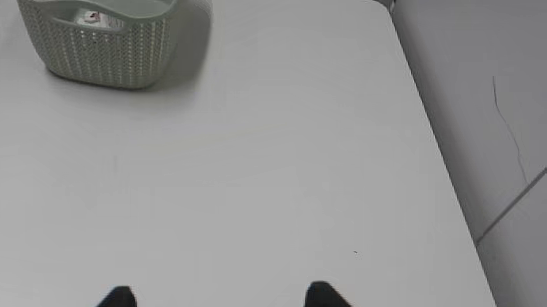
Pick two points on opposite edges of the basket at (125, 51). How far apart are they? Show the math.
Real size ≈ 13.4 cm
Edges: (32, 42), (176, 42)
Size in the image = 176 - 32 = 144 px
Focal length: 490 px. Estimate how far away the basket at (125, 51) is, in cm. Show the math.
Distance from the camera = focal length × real size / size in the image = 490 × 13.4 / 144 = 45.6 cm
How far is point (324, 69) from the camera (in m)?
0.560
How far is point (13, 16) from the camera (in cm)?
54.7
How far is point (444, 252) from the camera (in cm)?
42.4
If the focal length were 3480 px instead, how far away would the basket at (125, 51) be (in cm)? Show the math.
Distance from the camera = focal length × real size / size in the image = 3480 × 13.4 / 144 = 323.8 cm
